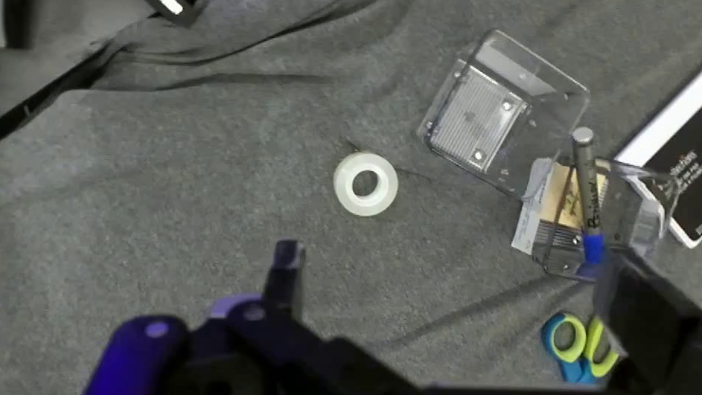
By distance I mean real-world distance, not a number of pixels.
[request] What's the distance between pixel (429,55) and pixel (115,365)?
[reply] I get 410 millimeters.
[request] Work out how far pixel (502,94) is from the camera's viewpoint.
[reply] I'd estimate 480 millimeters.
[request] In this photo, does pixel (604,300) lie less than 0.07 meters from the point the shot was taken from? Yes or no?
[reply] no
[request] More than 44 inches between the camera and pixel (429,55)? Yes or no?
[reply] no
